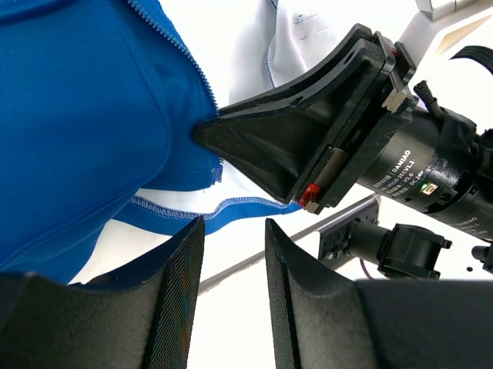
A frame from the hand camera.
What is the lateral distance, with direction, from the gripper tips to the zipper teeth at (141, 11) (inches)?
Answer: 2.1 inches to the left
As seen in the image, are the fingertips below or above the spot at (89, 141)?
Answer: below
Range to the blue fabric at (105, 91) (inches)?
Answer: ~6.7 inches
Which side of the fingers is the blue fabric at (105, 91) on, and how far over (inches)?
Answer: 3.0 inches to the left
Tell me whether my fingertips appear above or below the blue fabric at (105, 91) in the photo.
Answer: below
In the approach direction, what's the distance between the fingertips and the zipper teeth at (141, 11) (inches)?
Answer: ~3.8 inches
